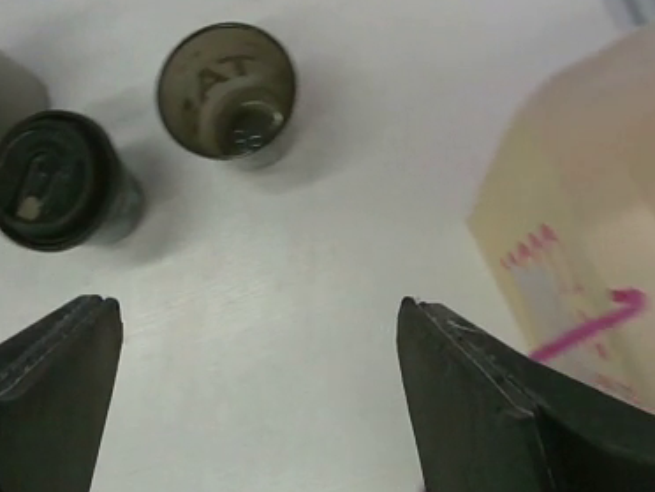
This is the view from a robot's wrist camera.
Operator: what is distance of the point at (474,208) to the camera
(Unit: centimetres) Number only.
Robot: 46.5
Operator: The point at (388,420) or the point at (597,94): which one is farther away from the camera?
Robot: point at (388,420)
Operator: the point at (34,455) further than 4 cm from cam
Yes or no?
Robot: yes
